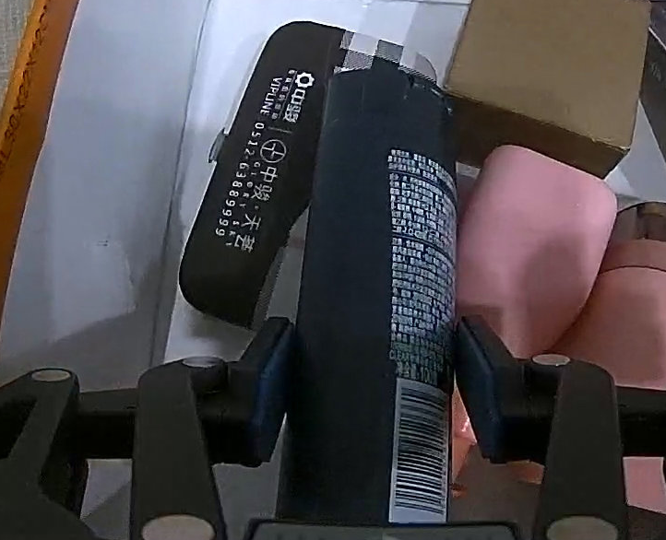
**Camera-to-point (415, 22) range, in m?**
0.235 m.

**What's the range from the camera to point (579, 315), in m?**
0.178 m.

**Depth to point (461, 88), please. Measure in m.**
0.185 m.

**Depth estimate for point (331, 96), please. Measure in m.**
0.165 m.

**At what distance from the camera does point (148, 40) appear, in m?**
0.182 m.

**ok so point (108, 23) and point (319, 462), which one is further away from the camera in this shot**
Point (108, 23).

